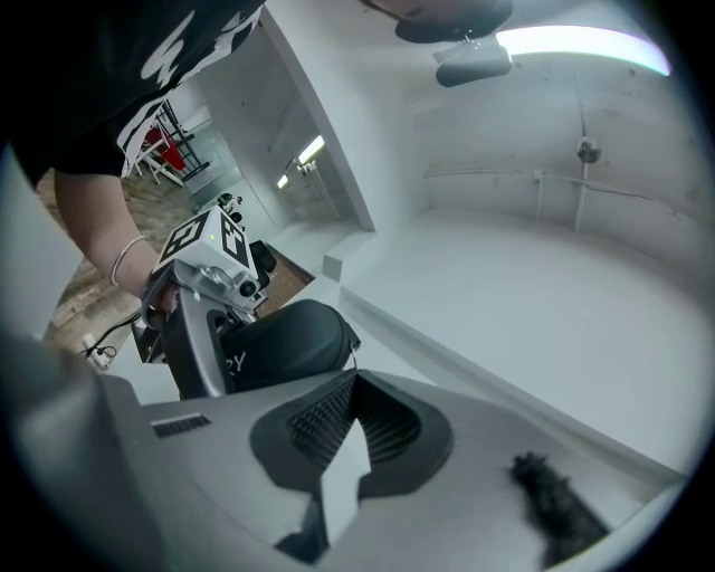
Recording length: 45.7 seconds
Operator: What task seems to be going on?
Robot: Handling a dark case with grippers
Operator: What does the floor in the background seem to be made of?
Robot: Wood or wood-look planks
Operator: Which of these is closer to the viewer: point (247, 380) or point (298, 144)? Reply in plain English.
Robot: Checking point (247, 380) against point (298, 144), the one with less depth is point (247, 380).
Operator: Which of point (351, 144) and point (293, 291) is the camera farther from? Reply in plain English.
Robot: From the camera's viewpoint, the farther of point (351, 144) and point (293, 291) is point (293, 291).
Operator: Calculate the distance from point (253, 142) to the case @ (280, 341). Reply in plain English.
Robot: The vector from point (253, 142) to the case @ (280, 341) has a length of 22 feet.
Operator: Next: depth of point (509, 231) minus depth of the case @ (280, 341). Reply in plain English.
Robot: The depth of point (509, 231) minus the depth of the case @ (280, 341) comes out to 3 feet.
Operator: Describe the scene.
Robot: A fisheye view shows a person in a black top with white markings using a hand-held gripper that carries black-and-white square markers. A dark, rounded case with pale lettering is near the grippers. Around them is a mostly white room with bright ceiling lights and something red in the background.
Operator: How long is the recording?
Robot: The recording is 45.7 seconds long.
